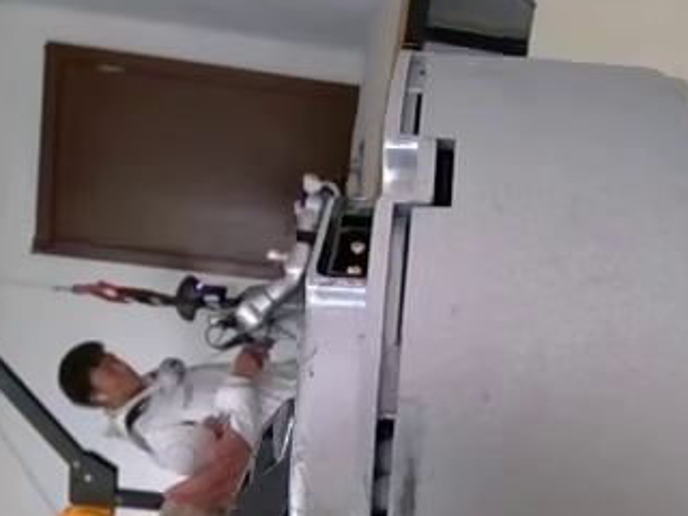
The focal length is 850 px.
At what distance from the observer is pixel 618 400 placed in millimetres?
64

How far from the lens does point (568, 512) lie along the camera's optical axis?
62 millimetres

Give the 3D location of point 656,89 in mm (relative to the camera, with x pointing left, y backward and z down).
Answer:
(-30, -83, -16)

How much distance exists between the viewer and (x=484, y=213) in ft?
0.24

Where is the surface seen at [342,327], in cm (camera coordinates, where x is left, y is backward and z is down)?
(0.0, -7.4, 0.6)

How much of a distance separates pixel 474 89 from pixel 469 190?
0.047ft

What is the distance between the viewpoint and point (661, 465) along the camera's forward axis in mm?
63

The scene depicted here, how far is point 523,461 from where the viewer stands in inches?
2.47

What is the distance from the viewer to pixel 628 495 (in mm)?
62

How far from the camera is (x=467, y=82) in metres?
0.09

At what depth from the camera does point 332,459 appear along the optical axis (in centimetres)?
7.0

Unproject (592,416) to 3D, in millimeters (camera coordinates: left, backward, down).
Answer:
(-19, -64, 12)

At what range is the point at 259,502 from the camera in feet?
0.26
